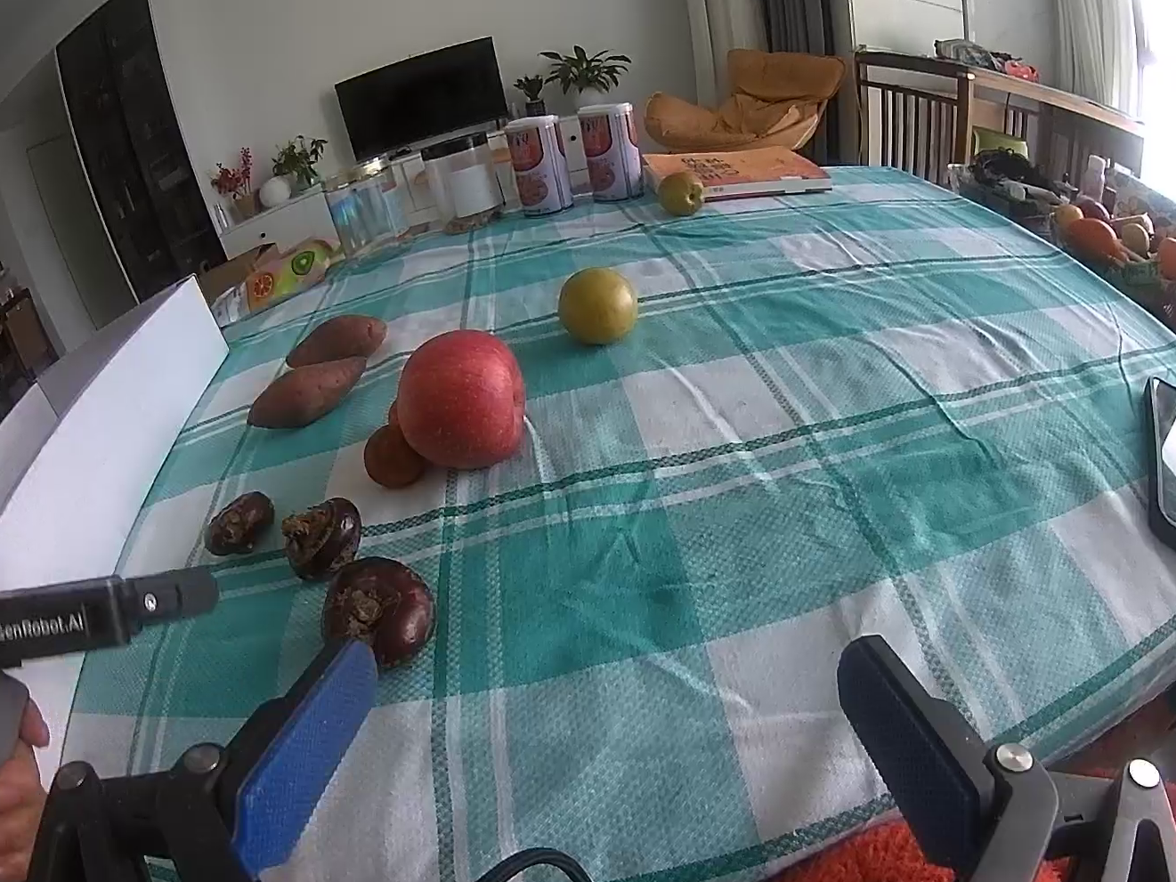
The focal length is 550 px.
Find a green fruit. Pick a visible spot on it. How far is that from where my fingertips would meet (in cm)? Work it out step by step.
Where the fingertips would meet: at (608, 632), depth ≈ 12.9 cm
Green fruit: at (598, 306), depth ≈ 32.4 cm
Ahead = object depth - fingertip depth = 32.4 - 12.9 = 19.5 cm
Right of the fingertips ≈ -0.4 cm
Down from the fingertips ≈ -14.3 cm
Total distance = √(ahead² + right² + down²) = √(19.5² + (-0.4)² + (-14.3)²) = 24.2 cm
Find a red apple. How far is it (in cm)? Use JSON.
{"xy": [463, 400], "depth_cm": 23.3}
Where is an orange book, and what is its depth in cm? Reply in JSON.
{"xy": [739, 173], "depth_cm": 55.8}
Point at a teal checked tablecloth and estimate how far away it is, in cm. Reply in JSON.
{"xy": [774, 493], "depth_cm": 23.0}
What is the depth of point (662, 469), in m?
0.25
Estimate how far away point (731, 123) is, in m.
1.90
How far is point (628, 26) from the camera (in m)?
2.15
